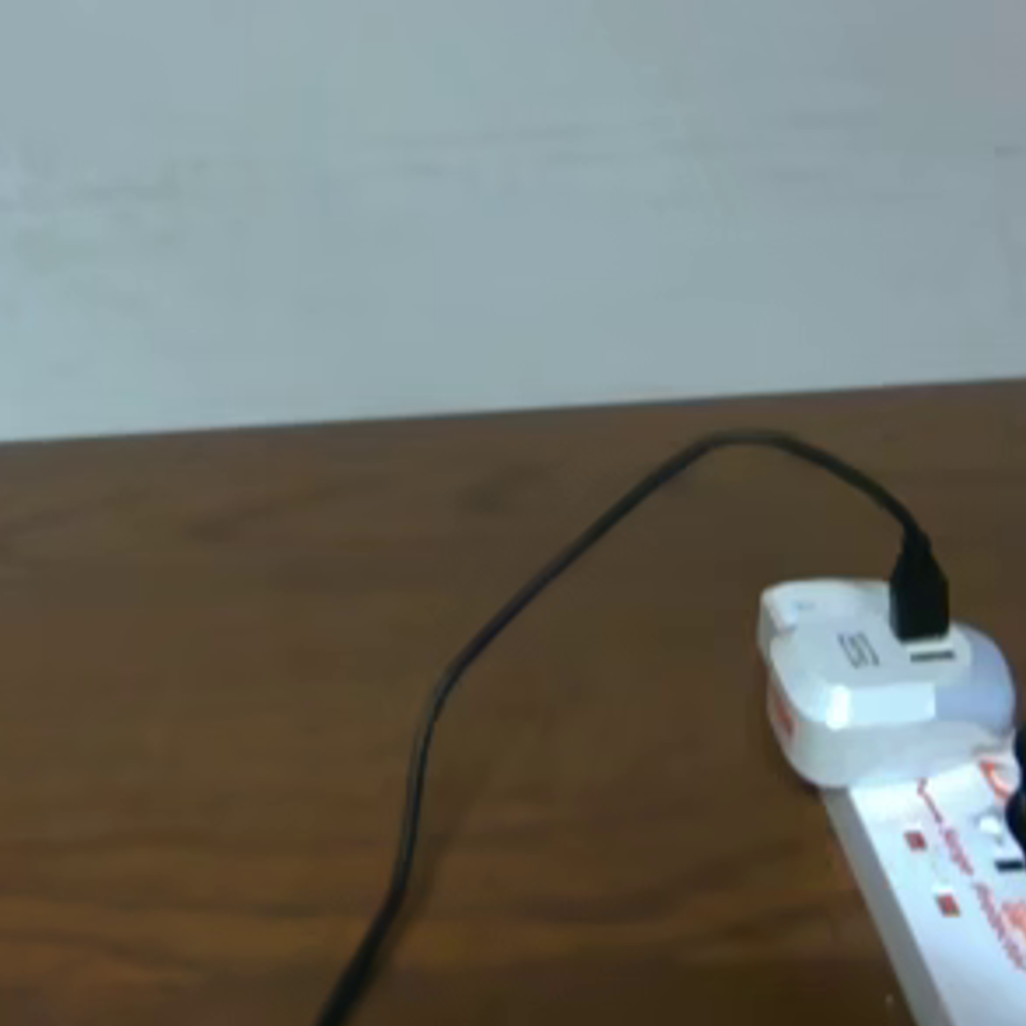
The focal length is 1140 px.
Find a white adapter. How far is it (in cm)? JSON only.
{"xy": [891, 702], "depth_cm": 33.4}
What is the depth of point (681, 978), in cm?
32.1
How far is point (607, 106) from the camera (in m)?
0.570
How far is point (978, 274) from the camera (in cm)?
60.5
